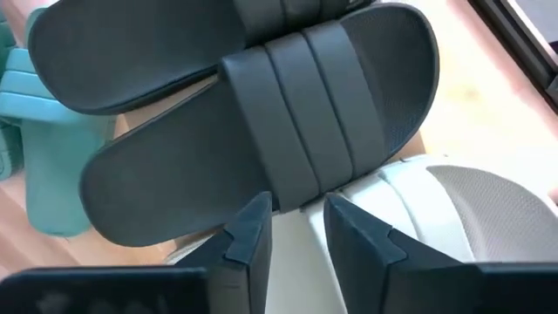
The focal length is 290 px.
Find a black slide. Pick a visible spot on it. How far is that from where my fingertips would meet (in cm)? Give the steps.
Where the fingertips would meet: pixel (305, 205), depth: about 10.9 cm
Black slide: pixel (312, 108), depth: about 16.9 cm
Ahead = object depth - fingertip depth = 16.9 - 10.9 = 6.0 cm
Right of the fingertips: about 1.0 cm
Down from the fingertips: about -4.7 cm
Straight-line distance = sqrt(ahead^2 + right^2 + down^2) = sqrt(6.0^2 + 1.0^2 + (-4.7)^2) = 7.7 cm
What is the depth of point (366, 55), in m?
0.187
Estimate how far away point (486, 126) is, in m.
0.358
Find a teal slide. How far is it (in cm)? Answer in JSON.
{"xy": [64, 134], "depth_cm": 31.4}
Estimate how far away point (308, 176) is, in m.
0.173
